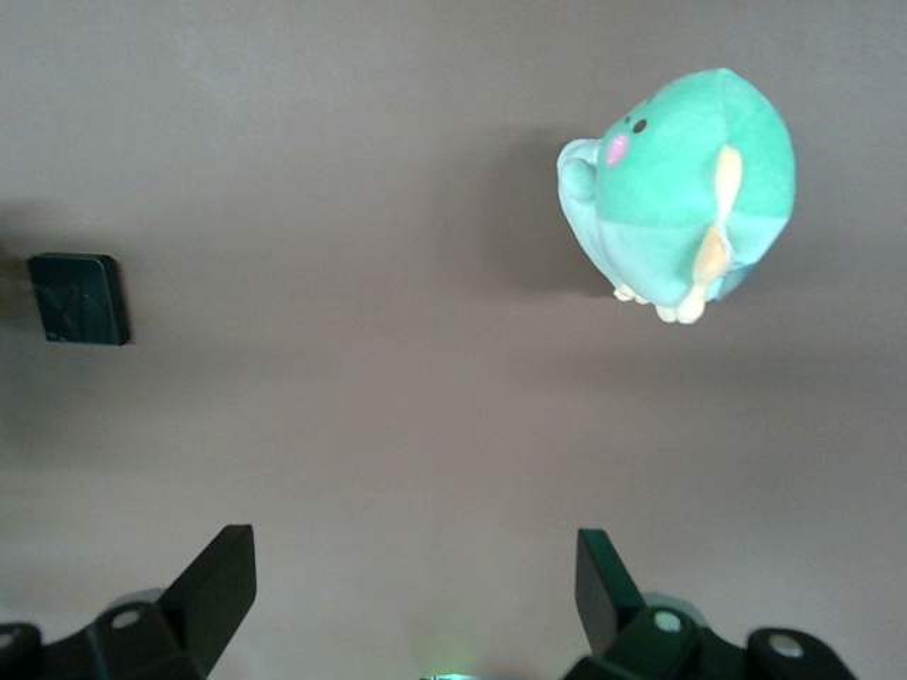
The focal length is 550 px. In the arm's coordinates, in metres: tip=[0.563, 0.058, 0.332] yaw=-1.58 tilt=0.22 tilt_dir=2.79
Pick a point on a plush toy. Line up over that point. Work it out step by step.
Plush toy: at (675, 201)
Where the gripper would land: (469, 287)
Offset right in the image ~ 0.112 m
Offset up in the image ~ 0.086 m
Image right, in the arm's axes = (cos(yaw), sin(yaw)) = (cos(-1.58), sin(-1.58)) = (-0.009, -1.000)
Image up, in the arm's axes = (-sin(yaw), cos(yaw)) = (1.000, -0.009)
Move = offset right * image right + offset up * image up = 0.112 * (-0.009, -1.000) + 0.086 * (1.000, -0.009) = (0.085, -0.113) m
New position = tip + move = (0.563, 0.058) + (0.085, -0.113) = (0.648, -0.055) m
Distance to move = sqrt(0.085**2 + (-0.113)**2) = 0.141 m
Lined up before moving (within 0.02 m)? 0.141 >= 0.02, so no
